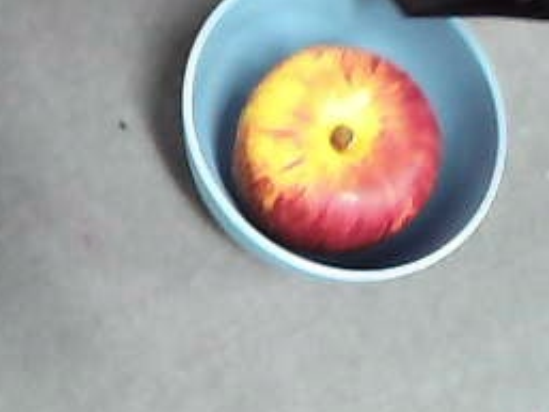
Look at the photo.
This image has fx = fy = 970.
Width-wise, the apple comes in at 2.8 inches.
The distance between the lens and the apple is 13.0 inches.
